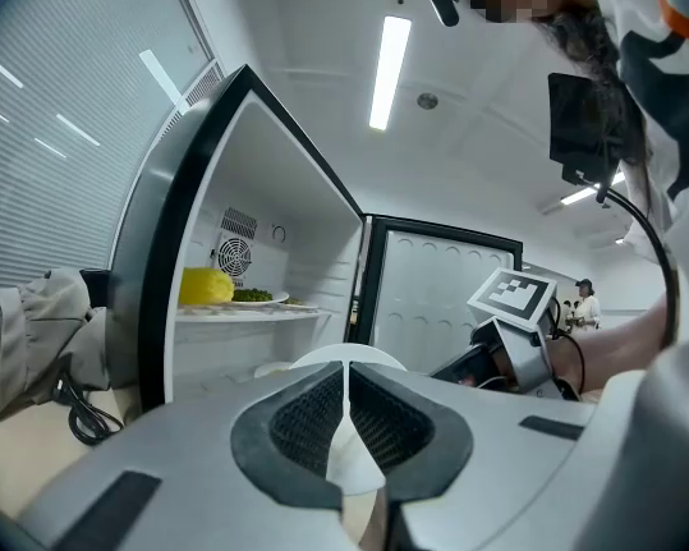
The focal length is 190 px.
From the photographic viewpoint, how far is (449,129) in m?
2.14

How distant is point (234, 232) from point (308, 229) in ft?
0.66

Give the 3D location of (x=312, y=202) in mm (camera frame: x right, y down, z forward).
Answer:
(-67, -152, 384)

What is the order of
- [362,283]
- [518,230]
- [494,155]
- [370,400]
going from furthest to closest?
[518,230] → [494,155] → [362,283] → [370,400]

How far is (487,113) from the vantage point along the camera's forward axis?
1.65 metres

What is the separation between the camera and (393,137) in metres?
2.50

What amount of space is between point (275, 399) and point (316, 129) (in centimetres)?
344.8

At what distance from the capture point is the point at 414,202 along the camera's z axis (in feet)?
9.01

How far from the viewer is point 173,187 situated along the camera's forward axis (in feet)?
0.35

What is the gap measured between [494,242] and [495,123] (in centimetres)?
287.9

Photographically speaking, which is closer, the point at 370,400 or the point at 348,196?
the point at 370,400

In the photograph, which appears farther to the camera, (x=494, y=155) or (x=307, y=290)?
(x=494, y=155)

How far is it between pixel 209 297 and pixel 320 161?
0.814 ft

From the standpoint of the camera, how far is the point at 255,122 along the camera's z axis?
174mm

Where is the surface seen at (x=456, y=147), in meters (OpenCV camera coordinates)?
(1.733, -1.949, 2.363)

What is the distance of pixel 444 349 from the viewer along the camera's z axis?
0.41 m

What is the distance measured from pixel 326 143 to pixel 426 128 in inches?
61.60

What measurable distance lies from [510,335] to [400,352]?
0.33 m

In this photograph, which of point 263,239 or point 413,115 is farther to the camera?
point 413,115

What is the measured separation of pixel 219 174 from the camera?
11.09 inches

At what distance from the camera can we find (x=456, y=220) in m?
2.71

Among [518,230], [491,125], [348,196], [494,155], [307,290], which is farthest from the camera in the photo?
[518,230]

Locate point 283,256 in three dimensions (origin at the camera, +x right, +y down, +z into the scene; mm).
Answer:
(-169, -52, 517)
